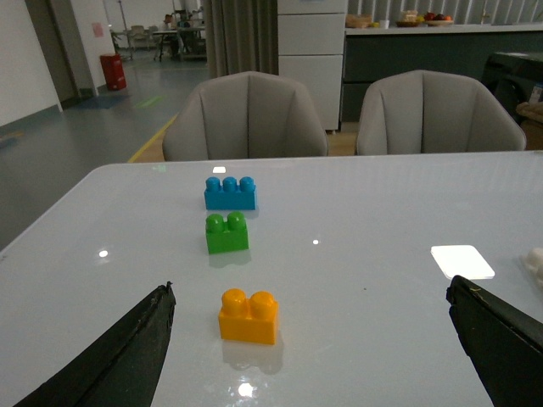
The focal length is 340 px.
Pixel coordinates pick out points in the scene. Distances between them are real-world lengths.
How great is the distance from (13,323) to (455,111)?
44.82 inches

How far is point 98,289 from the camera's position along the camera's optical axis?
1.565 feet

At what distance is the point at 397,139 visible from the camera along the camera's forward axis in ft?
3.340

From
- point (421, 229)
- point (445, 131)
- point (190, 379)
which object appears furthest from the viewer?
point (445, 131)

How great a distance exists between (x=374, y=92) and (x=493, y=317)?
3.409ft

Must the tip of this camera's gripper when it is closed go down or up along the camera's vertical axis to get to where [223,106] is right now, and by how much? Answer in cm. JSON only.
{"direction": "up", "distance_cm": 33.2}

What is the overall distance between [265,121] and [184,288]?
0.674 meters

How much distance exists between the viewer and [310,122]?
96.7 centimetres

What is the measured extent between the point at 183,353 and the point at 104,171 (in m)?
0.620

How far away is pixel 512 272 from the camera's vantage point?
474 mm

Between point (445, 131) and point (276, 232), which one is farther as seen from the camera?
point (445, 131)

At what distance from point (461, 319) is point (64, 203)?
789 mm

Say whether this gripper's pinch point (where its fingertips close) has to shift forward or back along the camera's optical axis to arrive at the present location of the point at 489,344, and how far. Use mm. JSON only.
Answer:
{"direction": "back", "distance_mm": 19}

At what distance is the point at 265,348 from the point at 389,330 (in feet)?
0.484

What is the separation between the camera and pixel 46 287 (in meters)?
0.485

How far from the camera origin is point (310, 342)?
0.386m

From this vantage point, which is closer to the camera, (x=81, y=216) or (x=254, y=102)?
(x=81, y=216)

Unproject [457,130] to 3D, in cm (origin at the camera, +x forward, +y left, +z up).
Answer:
(100.7, -55.9, 23.4)

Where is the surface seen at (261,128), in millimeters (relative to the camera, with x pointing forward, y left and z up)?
(1030, 29, 243)

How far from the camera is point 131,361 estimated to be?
7.5 centimetres

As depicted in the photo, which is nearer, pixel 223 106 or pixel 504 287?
pixel 504 287

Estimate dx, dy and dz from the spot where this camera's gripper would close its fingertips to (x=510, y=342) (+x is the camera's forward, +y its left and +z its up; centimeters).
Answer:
(-2.5, -4.6, -0.9)

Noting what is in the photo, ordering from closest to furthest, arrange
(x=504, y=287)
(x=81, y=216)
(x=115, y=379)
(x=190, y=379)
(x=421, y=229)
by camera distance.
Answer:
(x=115, y=379), (x=190, y=379), (x=504, y=287), (x=421, y=229), (x=81, y=216)

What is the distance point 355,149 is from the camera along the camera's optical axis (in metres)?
0.953

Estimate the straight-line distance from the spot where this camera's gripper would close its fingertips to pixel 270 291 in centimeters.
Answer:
37.0

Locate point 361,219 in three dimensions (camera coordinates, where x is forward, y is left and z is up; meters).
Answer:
(0.614, -0.163, -0.020)

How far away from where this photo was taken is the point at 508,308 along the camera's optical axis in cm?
8.1
